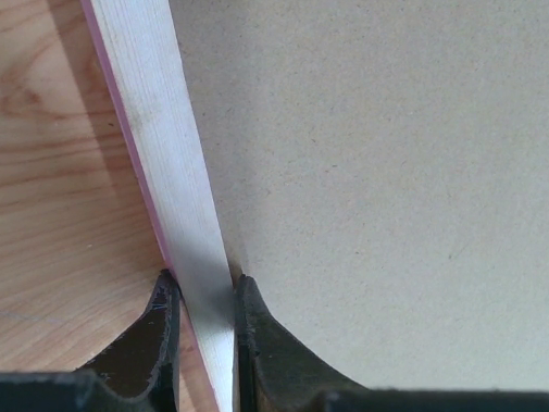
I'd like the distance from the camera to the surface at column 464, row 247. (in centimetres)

21.0 centimetres

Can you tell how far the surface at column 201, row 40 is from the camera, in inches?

4.7 inches

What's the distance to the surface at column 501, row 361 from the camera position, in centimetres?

27.6 centimetres

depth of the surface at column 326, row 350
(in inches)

7.9 inches

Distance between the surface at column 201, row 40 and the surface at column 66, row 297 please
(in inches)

3.3 inches

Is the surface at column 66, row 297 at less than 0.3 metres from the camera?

yes

